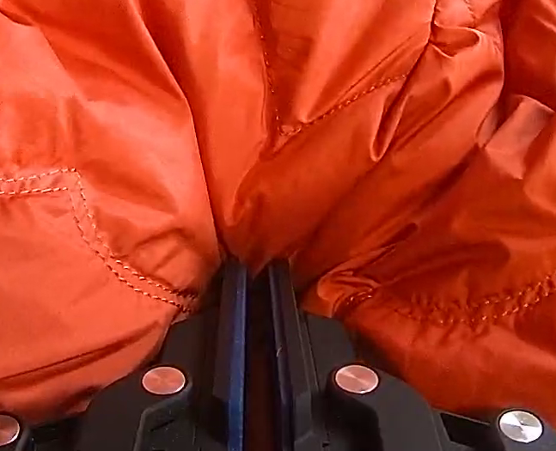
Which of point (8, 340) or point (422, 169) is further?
point (422, 169)

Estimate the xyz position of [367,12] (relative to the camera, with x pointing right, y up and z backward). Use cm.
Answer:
(2.1, 4.9, -11.5)

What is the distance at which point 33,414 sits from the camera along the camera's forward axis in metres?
0.09

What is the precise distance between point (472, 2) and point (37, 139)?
109 mm

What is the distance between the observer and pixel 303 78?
114 mm

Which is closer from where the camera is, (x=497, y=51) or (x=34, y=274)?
(x=34, y=274)

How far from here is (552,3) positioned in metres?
0.12

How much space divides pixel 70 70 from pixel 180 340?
0.06 metres

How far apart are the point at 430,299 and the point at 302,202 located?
0.117ft

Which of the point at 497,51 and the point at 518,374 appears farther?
the point at 497,51

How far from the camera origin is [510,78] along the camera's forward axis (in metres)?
0.12

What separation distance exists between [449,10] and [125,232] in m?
0.09

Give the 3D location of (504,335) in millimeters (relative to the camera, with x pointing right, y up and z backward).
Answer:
(48, -24, -105)

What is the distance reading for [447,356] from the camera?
4.20 inches

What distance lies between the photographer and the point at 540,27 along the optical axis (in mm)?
123

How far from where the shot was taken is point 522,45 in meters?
0.12

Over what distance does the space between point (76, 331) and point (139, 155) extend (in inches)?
1.43

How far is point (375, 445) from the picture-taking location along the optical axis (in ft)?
0.23

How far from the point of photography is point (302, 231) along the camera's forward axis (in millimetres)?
118

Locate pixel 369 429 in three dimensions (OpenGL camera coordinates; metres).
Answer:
(0.014, -0.031, -0.075)
